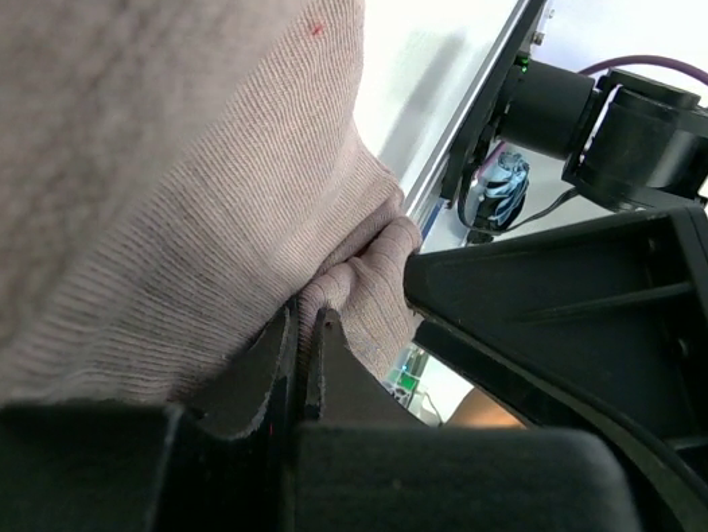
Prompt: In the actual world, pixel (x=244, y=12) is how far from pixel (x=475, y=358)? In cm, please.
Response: Somewhere around 15.5 cm.

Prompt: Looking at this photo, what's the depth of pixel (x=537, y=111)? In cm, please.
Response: Maybe 38.3 cm.

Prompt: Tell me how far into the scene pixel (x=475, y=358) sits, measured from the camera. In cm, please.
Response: Roughly 19.7 cm from the viewpoint.

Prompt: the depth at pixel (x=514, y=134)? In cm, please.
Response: The depth is 40.1 cm.

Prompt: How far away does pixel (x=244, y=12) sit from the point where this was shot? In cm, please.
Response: The depth is 7.1 cm.

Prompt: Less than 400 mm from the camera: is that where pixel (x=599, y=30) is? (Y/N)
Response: N

